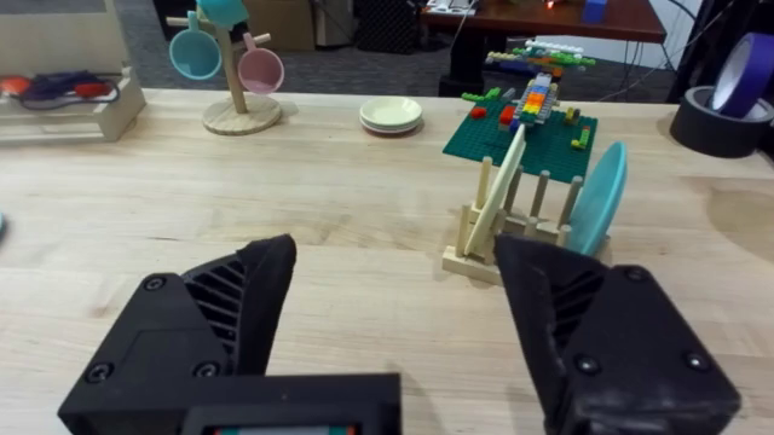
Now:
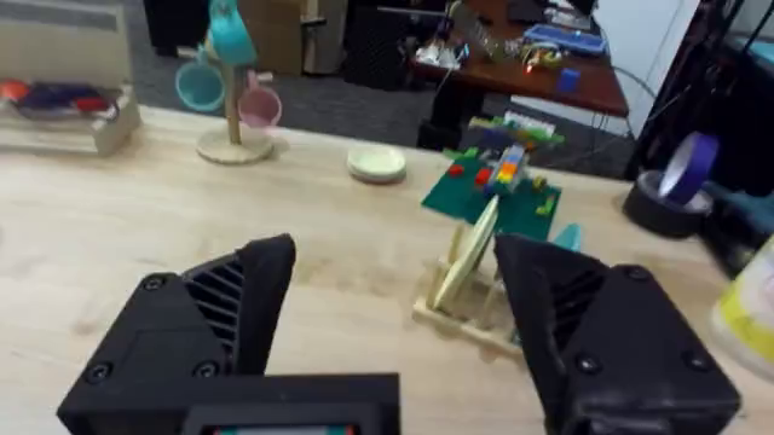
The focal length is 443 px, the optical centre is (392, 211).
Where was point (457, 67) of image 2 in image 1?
[472, 12]
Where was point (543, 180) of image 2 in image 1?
[576, 111]
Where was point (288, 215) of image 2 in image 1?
[301, 178]
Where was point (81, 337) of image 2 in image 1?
[96, 320]
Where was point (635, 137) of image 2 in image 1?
[674, 67]
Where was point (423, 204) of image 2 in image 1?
[445, 152]
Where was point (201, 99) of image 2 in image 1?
[199, 70]
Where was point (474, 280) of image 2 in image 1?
[507, 222]
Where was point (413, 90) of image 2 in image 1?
[430, 49]
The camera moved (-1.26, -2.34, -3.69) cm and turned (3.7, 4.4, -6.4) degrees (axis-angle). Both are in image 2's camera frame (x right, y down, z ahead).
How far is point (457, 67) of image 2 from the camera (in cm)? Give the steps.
Match in image 1: (472, 12)
Lens distortion: small
With the camera's turn undone = (472, 12) rotated by (-3.7, -4.4, 6.4) degrees = (455, 55)
Parallax in y = 55 - 67 = -12 px
Pixels from centre = 55 - 211 = -156 px
Depth = (focal length * move down - pixels from centre * move ahead) / parallax = (443 * (-2.34) - (-156) * (-3.69)) / (-12) = (-1036.62 - 575.64) / (-12) = -1612.26 / (-12) = 134.4 cm
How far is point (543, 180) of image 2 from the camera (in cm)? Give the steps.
Match in image 1: (576, 111)
Lens distortion: small
With the camera's turn undone = (576, 111) rotated by (-3.7, -4.4, 6.4) degrees = (544, 161)
Parallax in y = 161 - 180 = -19 px
Pixels from centre = 161 - 211 = -50 px
Depth = (focal length * move down - pixels from centre * move ahead) / parallax = (443 * (-2.34) - (-50) * (-3.69)) / (-19) = (-1036.62 - 184.5) / (-19) = -1221.12 / (-19) = 64.3 cm
